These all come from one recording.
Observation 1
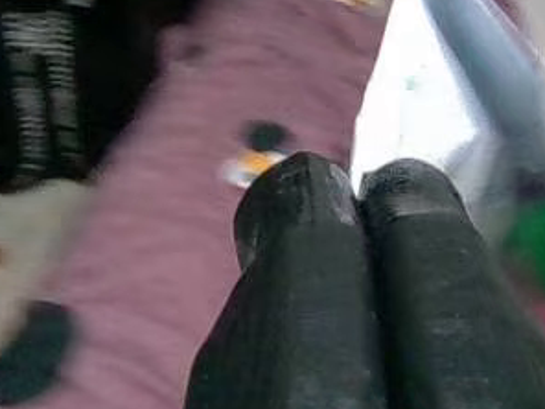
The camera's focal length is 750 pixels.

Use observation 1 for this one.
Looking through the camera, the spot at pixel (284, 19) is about 0.939 metres away.
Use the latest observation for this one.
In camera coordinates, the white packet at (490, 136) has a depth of 0.132 metres.
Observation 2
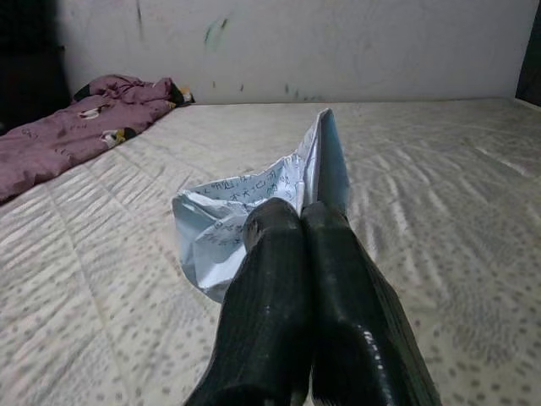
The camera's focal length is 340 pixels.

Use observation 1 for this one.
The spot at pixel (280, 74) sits 0.853 metres from the camera.
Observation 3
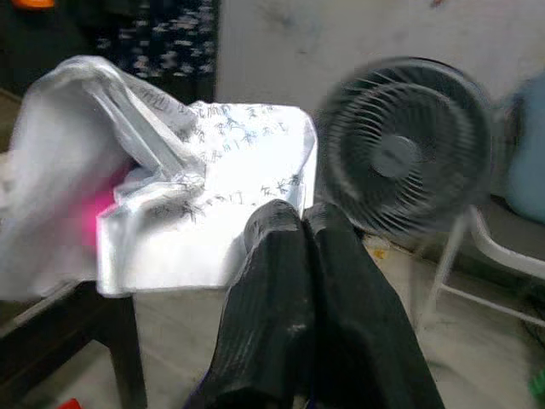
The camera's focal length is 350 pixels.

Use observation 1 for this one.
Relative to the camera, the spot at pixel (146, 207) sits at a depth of 0.653 metres.
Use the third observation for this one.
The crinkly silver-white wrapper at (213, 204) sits 0.117 metres from the camera.
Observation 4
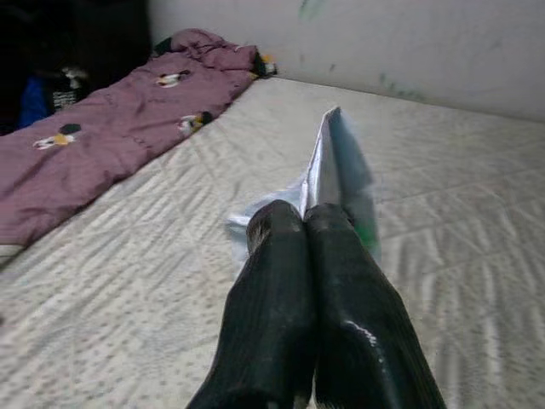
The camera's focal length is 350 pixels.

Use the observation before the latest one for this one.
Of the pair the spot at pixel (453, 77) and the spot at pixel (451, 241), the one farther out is the spot at pixel (451, 241).
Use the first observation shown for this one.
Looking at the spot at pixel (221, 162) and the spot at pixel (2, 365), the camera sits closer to the spot at pixel (2, 365).
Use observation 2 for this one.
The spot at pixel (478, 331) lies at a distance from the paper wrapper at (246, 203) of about 0.304 metres.
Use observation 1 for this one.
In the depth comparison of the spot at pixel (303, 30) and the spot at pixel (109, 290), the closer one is the spot at pixel (109, 290).
